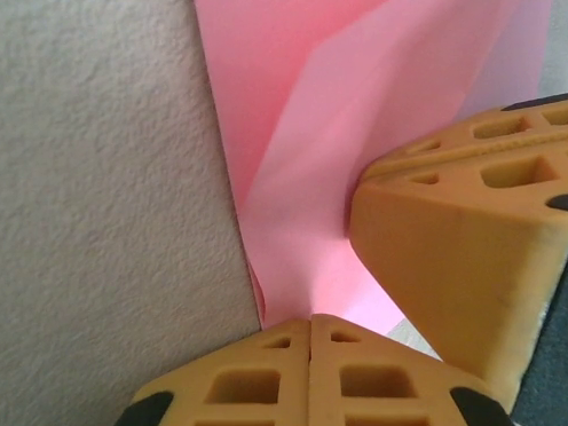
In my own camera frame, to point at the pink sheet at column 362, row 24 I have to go up.
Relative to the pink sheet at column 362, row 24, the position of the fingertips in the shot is lower.
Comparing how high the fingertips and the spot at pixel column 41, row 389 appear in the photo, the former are higher.
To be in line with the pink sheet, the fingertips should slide 0.3 in to the right.
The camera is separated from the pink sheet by 2.9 in.
